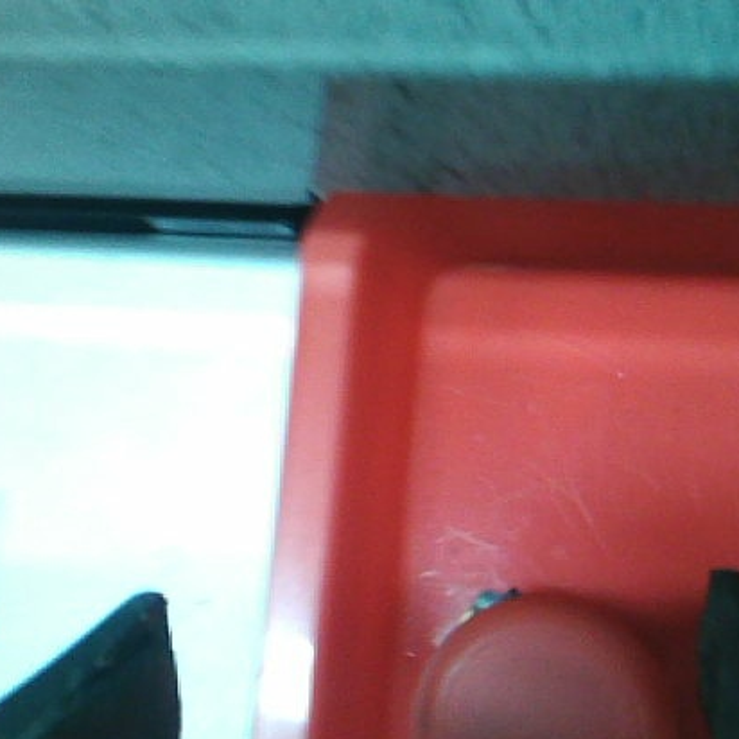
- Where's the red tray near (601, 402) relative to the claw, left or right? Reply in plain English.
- The side of the gripper that the red tray near (601, 402) is on is the right.
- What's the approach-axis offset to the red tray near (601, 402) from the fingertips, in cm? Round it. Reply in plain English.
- Measured along the approach axis, the fingertips are short of the red tray near (601, 402) by 10 cm.
